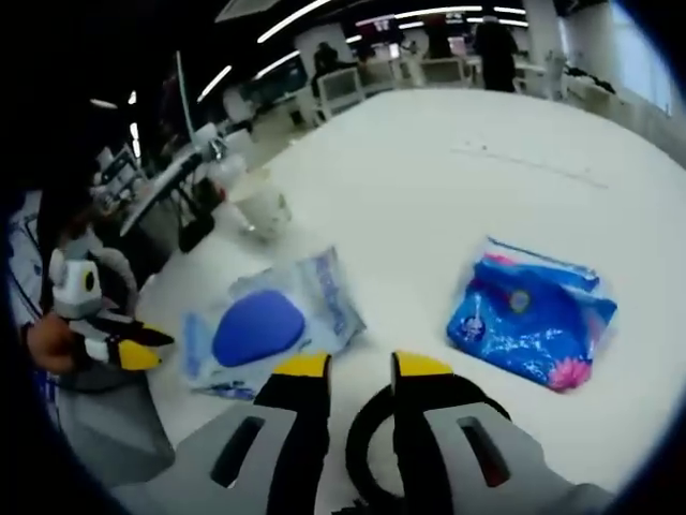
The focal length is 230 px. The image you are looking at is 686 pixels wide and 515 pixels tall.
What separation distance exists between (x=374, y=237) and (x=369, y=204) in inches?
2.45

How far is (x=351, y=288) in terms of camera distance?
20.7 cm

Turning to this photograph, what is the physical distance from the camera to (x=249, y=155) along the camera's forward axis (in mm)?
1519

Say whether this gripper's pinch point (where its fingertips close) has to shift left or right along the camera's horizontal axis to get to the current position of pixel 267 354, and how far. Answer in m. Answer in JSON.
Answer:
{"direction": "left", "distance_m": 0.085}

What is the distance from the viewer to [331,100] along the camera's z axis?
202.0 cm

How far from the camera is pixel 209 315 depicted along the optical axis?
8.50 inches

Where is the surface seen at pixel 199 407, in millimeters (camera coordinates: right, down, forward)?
(-160, 163, 153)

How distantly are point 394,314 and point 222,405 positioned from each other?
187 mm

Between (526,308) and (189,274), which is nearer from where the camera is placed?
(526,308)

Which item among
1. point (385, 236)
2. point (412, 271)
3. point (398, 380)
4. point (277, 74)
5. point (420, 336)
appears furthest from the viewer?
point (277, 74)

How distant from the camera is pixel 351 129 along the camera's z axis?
54.0cm

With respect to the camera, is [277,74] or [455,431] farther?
[277,74]

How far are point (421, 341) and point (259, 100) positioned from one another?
4.886 meters

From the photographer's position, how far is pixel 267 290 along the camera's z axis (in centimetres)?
21.5

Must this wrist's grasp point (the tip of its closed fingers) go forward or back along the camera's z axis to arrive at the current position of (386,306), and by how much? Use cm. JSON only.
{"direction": "forward", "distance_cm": 5.6}

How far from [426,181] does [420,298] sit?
0.174 meters

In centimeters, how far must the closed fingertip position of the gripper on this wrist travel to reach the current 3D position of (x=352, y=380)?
4.7

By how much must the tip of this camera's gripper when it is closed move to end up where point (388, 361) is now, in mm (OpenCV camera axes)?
(14, 25, 25)

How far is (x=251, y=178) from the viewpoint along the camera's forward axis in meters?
0.274

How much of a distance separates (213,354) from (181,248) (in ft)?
0.981

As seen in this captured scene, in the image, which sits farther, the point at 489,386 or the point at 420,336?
the point at 420,336

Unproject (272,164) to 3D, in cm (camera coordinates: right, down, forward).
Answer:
(-20.8, -22.3, 53.4)

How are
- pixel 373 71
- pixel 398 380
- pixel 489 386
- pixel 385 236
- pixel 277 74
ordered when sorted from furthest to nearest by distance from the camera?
1. pixel 277 74
2. pixel 373 71
3. pixel 385 236
4. pixel 489 386
5. pixel 398 380

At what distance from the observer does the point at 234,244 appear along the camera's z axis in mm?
327

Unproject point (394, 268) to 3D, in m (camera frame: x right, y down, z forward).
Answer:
(0.038, 0.016, 0.207)

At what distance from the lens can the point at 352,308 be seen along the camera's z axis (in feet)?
0.537

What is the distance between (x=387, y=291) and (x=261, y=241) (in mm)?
202
